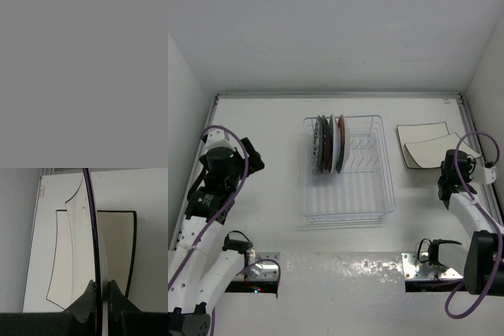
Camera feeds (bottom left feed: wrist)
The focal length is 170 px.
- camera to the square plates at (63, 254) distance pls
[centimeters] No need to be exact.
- Roughly 39cm
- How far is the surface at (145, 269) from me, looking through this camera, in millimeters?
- Roughly 232mm
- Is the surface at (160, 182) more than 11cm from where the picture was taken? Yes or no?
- Yes
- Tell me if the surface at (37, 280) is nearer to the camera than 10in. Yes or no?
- No
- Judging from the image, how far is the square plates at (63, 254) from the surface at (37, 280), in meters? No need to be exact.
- Roughly 0.15m
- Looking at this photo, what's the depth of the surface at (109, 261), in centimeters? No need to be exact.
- Roughly 28cm
